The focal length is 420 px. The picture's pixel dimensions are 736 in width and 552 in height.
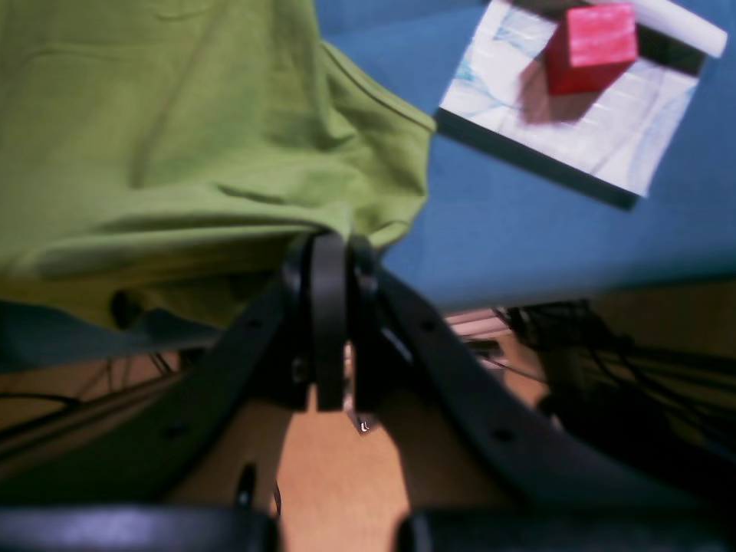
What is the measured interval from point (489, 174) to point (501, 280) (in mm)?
60

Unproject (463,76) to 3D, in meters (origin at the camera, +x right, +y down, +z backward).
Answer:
(0.054, -0.114, -0.244)

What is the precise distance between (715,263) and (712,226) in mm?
20

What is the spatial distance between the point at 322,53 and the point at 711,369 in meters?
0.683

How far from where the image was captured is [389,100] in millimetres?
215

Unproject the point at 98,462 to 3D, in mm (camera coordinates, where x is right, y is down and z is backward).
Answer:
(-33, 23, -49)

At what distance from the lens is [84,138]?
8.97 inches

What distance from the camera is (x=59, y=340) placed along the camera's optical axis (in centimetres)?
24.5

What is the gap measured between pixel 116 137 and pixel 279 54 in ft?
0.337

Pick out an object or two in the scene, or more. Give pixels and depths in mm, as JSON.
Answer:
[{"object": "red block", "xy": [589, 46], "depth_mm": 212}]

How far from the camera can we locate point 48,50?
23.9cm

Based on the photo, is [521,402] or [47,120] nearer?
[521,402]

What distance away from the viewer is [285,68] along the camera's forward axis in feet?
0.722

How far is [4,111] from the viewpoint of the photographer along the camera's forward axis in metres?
0.230

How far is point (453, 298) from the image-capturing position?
0.239m

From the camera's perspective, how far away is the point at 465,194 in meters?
0.242

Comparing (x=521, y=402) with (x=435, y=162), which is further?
(x=435, y=162)
